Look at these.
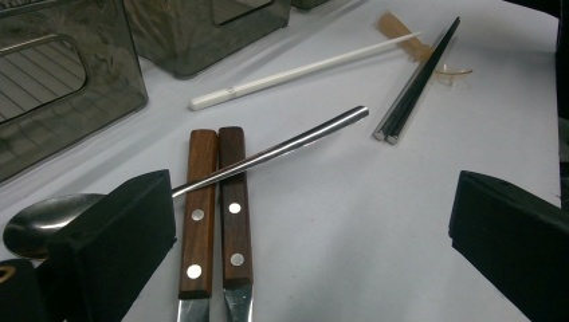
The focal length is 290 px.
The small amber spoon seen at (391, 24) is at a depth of 32 cm.
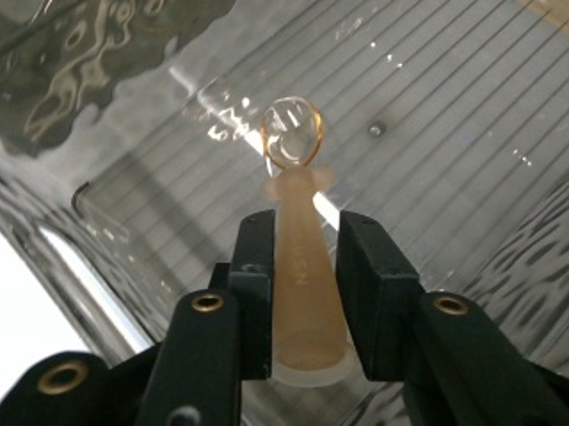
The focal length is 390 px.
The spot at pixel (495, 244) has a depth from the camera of 17 cm.
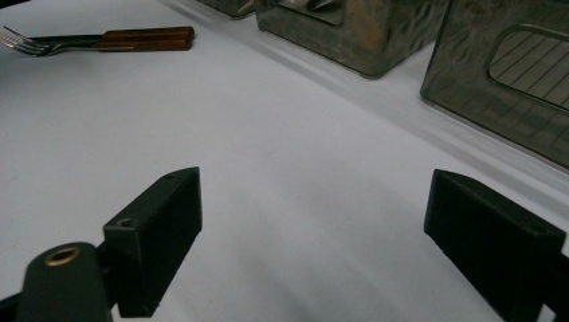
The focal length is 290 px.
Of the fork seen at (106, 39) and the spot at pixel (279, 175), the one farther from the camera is the fork seen at (106, 39).
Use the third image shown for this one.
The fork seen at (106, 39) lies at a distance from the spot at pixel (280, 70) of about 19 cm.
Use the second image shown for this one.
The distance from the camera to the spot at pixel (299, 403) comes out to 15 cm.
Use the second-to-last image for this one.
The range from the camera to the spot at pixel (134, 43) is 14 cm.
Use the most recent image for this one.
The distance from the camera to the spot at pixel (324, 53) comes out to 24 cm.
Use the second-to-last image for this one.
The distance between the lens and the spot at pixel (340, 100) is 19 cm.
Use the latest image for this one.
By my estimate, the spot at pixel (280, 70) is 24 cm from the camera.
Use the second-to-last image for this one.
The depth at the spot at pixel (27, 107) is 13 cm.
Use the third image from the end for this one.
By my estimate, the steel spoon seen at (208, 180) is 15 cm from the camera.
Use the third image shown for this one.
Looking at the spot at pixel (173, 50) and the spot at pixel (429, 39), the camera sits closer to the spot at pixel (429, 39).
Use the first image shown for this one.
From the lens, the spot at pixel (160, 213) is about 8 cm away.
